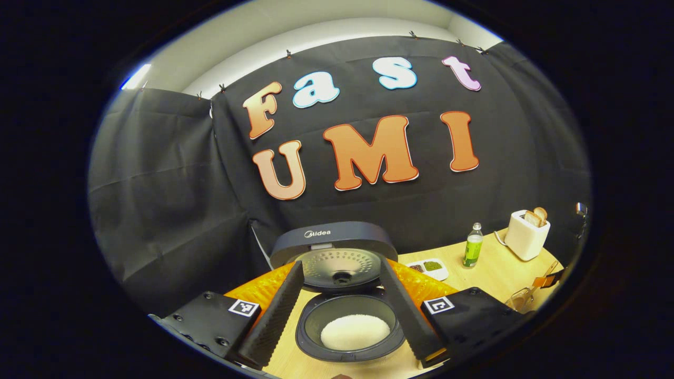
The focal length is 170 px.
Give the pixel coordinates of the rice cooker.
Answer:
(347, 345)

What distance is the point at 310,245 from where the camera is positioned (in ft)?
0.703

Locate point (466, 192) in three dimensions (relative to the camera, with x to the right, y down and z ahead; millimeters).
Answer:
(558, 2, 575)

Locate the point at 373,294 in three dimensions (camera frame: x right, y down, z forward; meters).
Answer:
(0.085, 0.280, 0.328)

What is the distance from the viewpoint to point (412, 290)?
0.286 ft

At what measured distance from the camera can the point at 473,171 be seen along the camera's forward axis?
0.544 meters

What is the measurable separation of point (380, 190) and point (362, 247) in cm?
51.1

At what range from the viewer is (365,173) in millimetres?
698

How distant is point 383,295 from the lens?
326mm

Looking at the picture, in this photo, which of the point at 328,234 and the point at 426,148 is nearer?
the point at 328,234

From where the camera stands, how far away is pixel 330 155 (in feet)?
2.391

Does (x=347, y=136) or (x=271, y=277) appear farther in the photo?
(x=347, y=136)

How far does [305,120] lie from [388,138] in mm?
396

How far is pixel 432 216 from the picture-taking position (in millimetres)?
650

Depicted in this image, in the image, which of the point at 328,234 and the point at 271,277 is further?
the point at 328,234

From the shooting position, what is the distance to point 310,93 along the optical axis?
689 millimetres

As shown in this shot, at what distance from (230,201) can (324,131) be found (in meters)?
0.716

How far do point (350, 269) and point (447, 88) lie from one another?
33.75 inches
